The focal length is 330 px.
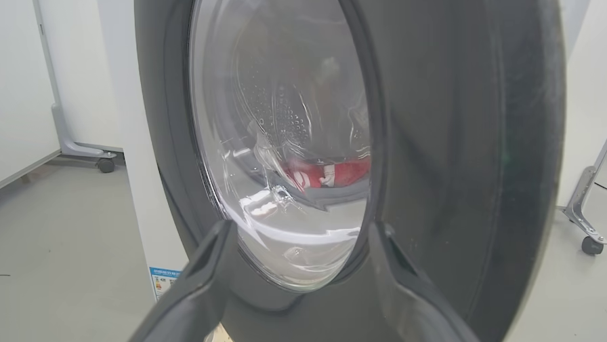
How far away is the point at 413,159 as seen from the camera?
13.1cm

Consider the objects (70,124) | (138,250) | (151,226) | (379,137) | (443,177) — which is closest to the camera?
(443,177)

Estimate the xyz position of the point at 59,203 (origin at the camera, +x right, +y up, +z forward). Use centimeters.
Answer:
(-77.4, -10.5, 104.4)

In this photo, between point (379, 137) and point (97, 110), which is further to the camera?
point (97, 110)

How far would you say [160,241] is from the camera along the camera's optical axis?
56.6 centimetres

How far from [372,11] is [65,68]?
1.339 meters

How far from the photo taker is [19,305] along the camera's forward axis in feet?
2.169

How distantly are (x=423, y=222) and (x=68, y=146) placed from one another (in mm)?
1444

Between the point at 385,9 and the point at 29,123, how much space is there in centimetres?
133.2

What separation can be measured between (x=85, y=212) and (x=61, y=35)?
58.4 cm

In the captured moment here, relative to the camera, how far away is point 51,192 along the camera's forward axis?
1104 mm

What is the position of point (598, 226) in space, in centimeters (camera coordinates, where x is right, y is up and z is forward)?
(109.4, -20.2, 116.8)

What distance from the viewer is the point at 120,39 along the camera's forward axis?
1.453 ft

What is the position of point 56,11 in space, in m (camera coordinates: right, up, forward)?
(-0.775, 0.499, 1.065)

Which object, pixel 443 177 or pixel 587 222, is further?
pixel 587 222

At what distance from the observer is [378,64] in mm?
139

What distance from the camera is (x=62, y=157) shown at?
1.312 meters

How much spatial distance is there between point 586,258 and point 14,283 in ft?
5.099

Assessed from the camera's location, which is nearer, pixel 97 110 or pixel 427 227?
pixel 427 227

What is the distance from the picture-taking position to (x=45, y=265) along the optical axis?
0.778m

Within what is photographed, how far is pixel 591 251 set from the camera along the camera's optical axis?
98.9 centimetres

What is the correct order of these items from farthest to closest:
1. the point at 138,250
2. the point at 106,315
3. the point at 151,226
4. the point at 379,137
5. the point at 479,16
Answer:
the point at 138,250 > the point at 106,315 > the point at 151,226 > the point at 379,137 > the point at 479,16

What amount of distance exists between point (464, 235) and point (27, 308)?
870mm
